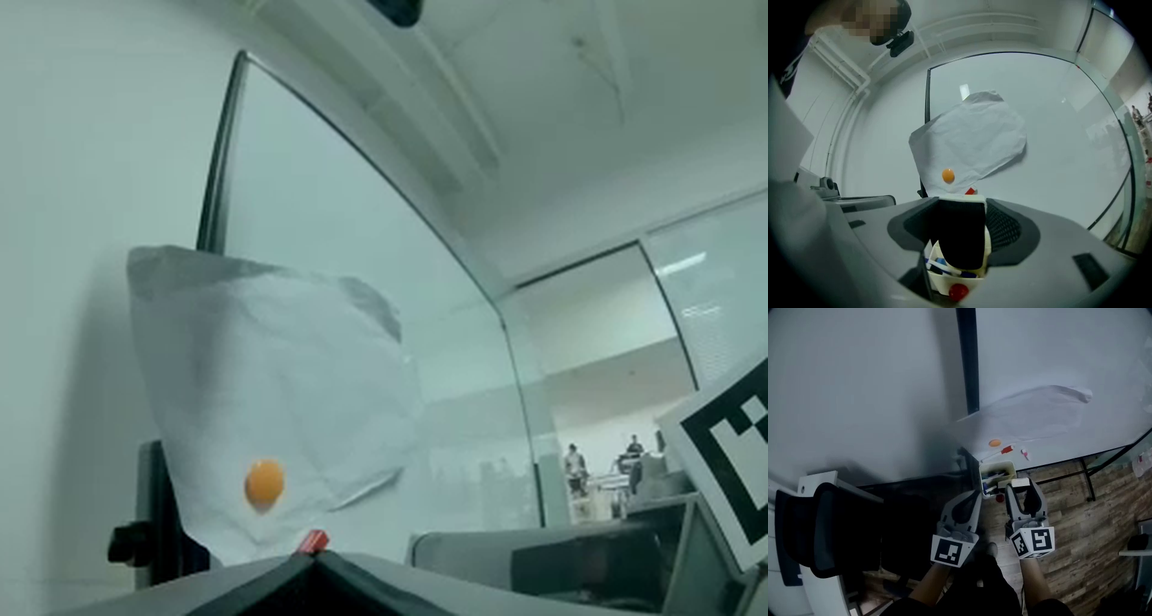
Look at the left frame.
[INFO] the spot at pixel column 464, row 99 camera range (centimetres): 235.2
[INFO] excess range of the spot at pixel column 491, row 159 relative to the spot at pixel column 307, row 159 (centimetres): 236.9
[INFO] the spot at pixel column 369, row 385 camera depth (centimetres): 33.1
[INFO] the spot at pixel column 524, row 293 observed depth (centimetres): 247.0
[INFO] camera range to the spot at pixel column 411, row 269 (centimetres): 62.5
